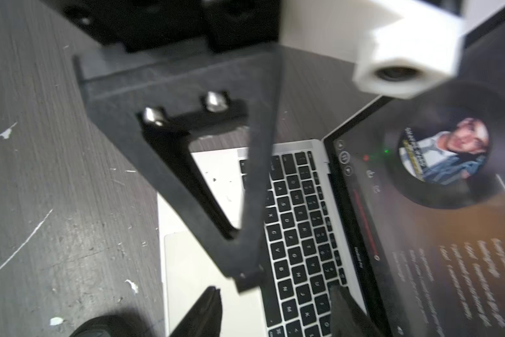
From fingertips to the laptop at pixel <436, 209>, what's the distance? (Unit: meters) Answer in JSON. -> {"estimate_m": 0.17}
